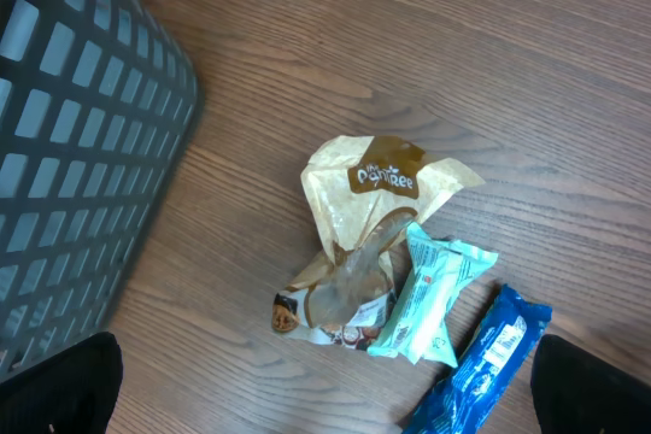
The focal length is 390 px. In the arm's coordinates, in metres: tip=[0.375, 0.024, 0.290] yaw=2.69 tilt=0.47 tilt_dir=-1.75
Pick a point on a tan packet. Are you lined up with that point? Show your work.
Tan packet: at (377, 185)
Spot straight below the gripper: (358, 260)
Gap right in the image ≈ 0.015 m
Gap up in the image ≈ 0.059 m
Image right, in the arm's axes = (cos(yaw), sin(yaw)) = (cos(2.69), sin(2.69)) = (-0.900, 0.436)
Image up, in the arm's axes = (-sin(yaw), cos(yaw)) = (-0.436, -0.900)
Move = gap right × image right + gap up × image up = 0.015 × (-0.900, 0.436) + 0.059 × (-0.436, -0.900) = (-0.039, -0.047) m
New position = tip + move = (0.375, 0.024) + (-0.039, -0.047) = (0.336, -0.023) m
Distance to move = √((-0.039)² + (-0.047)²) = 0.061 m
Lined up (within 0.02 m)? 0.061 ≥ 0.02, so no
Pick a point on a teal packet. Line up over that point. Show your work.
Teal packet: at (450, 263)
Spot straight below the gripper: (358, 260)
Gap right in the image ≈ 0.077 m
Gap up in the image ≈ -0.005 m
Image right, in the arm's axes = (cos(yaw), sin(yaw)) = (cos(2.69), sin(2.69)) = (-0.900, 0.436)
Image up, in the arm's axes = (-sin(yaw), cos(yaw)) = (-0.436, -0.900)
Move = gap right × image right + gap up × image up = 0.077 × (-0.900, 0.436) + (-0.005) × (-0.436, -0.900) = (-0.067, 0.038) m
New position = tip + move = (0.375, 0.024) + (-0.067, 0.038) = (0.308, 0.062) m
Distance to move = √((-0.067)² + 0.038²) = 0.077 m
Lined up before moving (within 0.02 m)? 0.077 ≥ 0.02, so no
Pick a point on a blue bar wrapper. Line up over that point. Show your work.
Blue bar wrapper: at (453, 411)
Spot straight below the gripper: (358, 260)
Gap right in the image ≈ 0.082 m
Gap up in the image ≈ -0.136 m
Image right, in the arm's axes = (cos(yaw), sin(yaw)) = (cos(2.69), sin(2.69)) = (-0.900, 0.436)
Image up, in the arm's axes = (-sin(yaw), cos(yaw)) = (-0.436, -0.900)
Move = gap right × image right + gap up × image up = 0.082 × (-0.900, 0.436) + (-0.136) × (-0.436, -0.900) = (-0.015, 0.158) m
New position = tip + move = (0.375, 0.024) + (-0.015, 0.158) = (0.360, 0.182) m
Distance to move = √((-0.015)² + 0.158²) = 0.159 m
Lined up before moving (within 0.02 m)? 0.159 ≥ 0.02, so no
